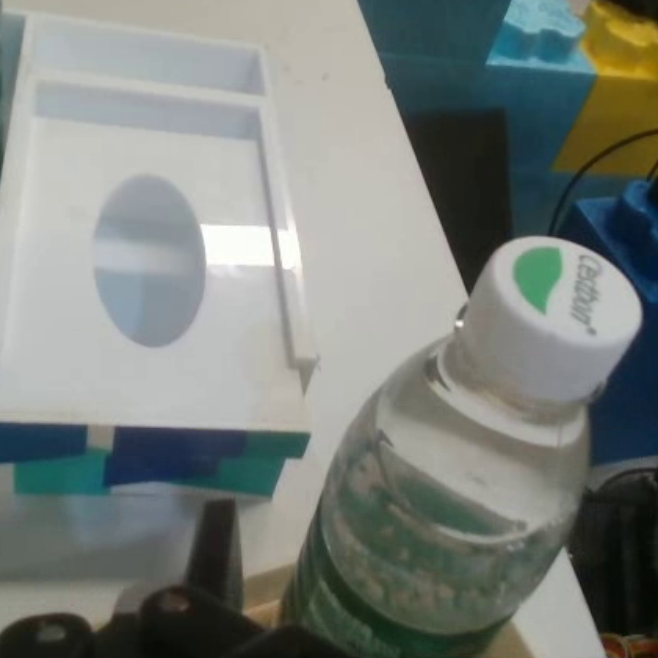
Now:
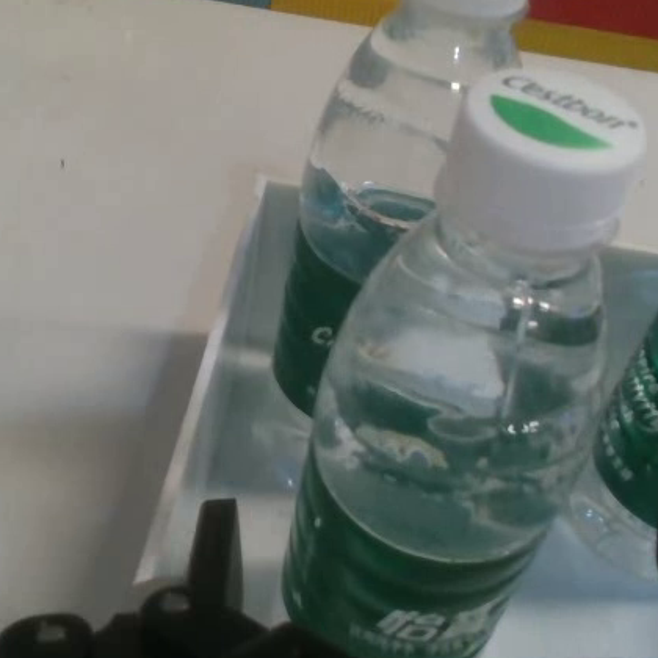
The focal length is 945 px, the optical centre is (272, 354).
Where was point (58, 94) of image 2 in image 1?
out of view
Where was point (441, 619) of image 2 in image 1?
out of view
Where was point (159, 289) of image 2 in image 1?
out of view
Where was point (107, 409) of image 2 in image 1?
out of view
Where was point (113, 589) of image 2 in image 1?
out of view
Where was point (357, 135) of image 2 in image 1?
out of view
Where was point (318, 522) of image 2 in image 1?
moved
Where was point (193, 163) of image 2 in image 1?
out of view
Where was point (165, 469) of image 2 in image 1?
out of view
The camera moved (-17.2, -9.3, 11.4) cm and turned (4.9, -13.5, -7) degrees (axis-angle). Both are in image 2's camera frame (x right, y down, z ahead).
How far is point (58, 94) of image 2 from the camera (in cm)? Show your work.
Same point in image 1: out of view, so can't triangulate
Estimated depth ≈ 49.3 cm
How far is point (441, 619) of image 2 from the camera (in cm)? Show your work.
Same point in image 1: out of view, so can't triangulate
Estimated depth ≈ 22.1 cm
